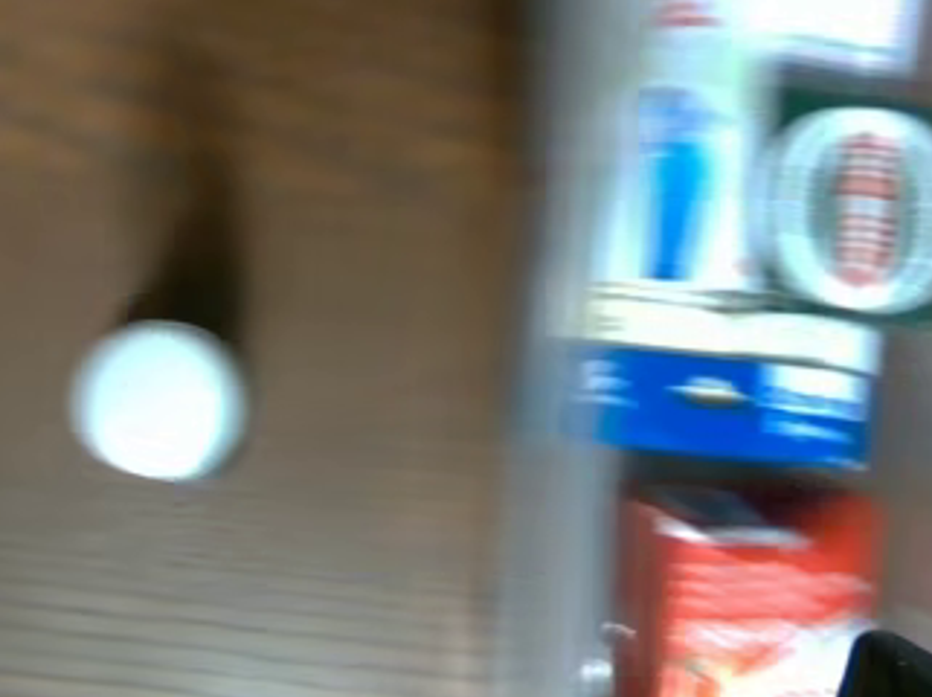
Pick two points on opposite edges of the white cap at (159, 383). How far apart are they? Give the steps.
True size: about 3.1 cm
Endpoints: (159, 320), (159, 477)
Size in the image = 477 - 320 = 157 px
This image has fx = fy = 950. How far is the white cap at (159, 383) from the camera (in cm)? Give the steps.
Distance = focal length * true size / size in the image = 950 * 3.1 / 157 = 18.8 cm
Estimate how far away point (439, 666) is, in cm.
30.7
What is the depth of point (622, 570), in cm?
30.2
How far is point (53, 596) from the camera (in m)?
0.291
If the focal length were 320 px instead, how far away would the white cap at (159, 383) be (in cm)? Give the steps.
Distance = focal length * true size / size in the image = 320 * 3.1 / 157 = 6.3 cm
